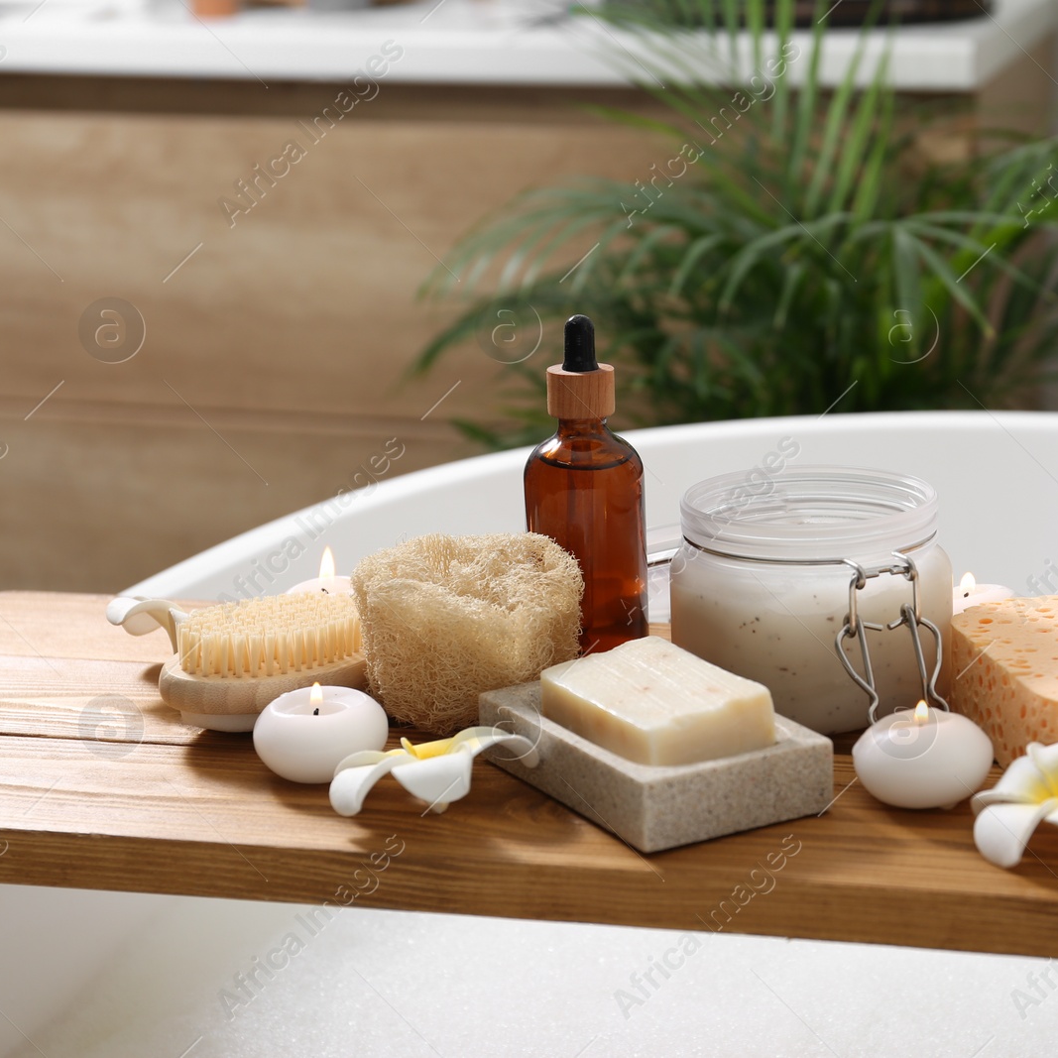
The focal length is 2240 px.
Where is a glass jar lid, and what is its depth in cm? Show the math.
Pixel: (810, 515)
Edge pixels: (680, 518), (937, 511)
Size in the image = √((937 − 680)² + (518 − 511)²) = 257 px
True size ≈ 10.1 cm
Depth = focal length × true size / size in the image = 2240 × 10.1 / 257 = 88.0 cm
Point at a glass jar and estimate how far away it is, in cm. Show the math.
Pixel: (806, 581)
Edge pixels: (682, 539), (949, 632)
Size in the image = √((949 − 682)² + (632 − 539)²) = 283 px
True size ≈ 10.5 cm
Depth = focal length × true size / size in the image = 2240 × 10.5 / 283 = 83.1 cm
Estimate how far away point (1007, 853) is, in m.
0.74
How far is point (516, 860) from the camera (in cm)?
75.6
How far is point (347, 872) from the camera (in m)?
0.76
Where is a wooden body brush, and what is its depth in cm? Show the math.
Pixel: (247, 652)
Edge pixels: (114, 624), (358, 646)
Size in the image = √((358 − 114)² + (646 − 624)²) = 245 px
True size ≈ 9.4 cm
Depth = focal length × true size / size in the image = 2240 × 9.4 / 245 = 85.9 cm
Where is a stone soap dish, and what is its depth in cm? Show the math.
Pixel: (664, 787)
Edge pixels: (484, 756), (830, 800)
Size in the image = √((830 − 484)² + (800 − 756)²) = 349 px
True size ≈ 12.0 cm
Depth = focal length × true size / size in the image = 2240 × 12.0 / 349 = 77.0 cm
